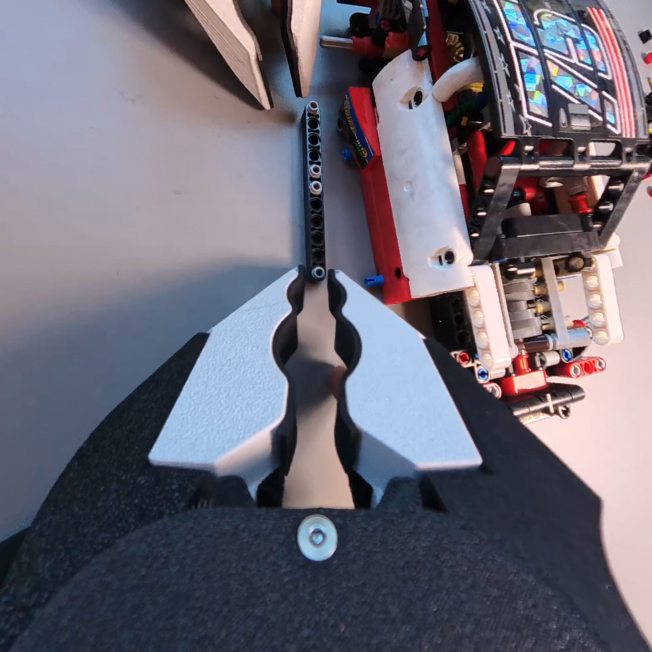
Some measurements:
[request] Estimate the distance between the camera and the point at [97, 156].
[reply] 0.131 m
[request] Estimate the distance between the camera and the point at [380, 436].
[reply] 0.070 m
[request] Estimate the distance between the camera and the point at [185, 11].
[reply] 0.145 m
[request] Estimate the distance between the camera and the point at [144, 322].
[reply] 0.134 m
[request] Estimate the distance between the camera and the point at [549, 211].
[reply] 0.148 m
